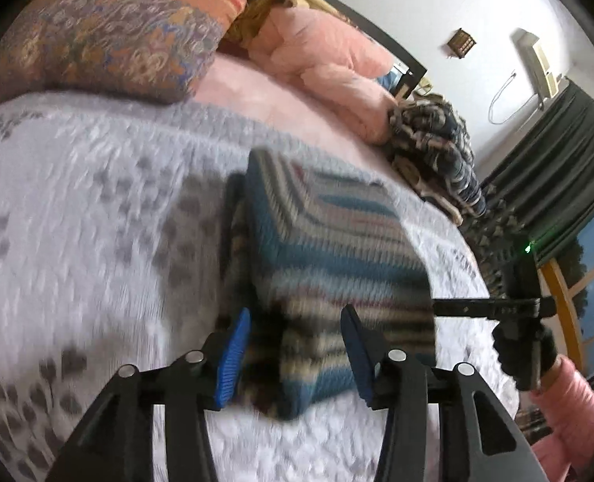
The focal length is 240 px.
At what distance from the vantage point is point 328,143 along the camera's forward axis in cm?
58.6

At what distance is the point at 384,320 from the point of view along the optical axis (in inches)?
8.93

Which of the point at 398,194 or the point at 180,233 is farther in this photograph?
the point at 398,194

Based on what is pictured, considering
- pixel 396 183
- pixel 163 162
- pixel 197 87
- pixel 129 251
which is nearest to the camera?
pixel 129 251

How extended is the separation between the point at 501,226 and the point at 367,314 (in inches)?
104.80

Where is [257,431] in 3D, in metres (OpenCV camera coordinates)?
(-0.031, 0.152, 0.146)

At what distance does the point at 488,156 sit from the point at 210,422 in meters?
3.242

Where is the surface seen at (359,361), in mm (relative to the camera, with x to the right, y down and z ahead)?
(24, 46, 83)

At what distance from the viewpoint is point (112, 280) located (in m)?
0.157

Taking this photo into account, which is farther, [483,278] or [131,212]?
[483,278]

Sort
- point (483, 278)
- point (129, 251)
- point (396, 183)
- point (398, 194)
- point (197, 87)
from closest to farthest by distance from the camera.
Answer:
point (129, 251), point (197, 87), point (398, 194), point (396, 183), point (483, 278)

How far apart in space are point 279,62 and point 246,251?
87.7cm

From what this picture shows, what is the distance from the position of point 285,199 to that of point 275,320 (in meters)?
0.102

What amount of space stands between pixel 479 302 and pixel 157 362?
0.307 m

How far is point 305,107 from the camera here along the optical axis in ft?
2.274

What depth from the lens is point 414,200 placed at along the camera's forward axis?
0.671m

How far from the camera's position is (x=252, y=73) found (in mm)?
688

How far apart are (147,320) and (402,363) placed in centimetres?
18.0

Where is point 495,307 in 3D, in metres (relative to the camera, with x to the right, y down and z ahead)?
(0.197, 0.064, 0.172)

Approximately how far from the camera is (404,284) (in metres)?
0.243

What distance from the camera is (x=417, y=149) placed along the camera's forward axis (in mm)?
682

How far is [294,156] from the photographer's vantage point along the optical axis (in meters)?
0.433

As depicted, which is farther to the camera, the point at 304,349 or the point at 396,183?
the point at 396,183
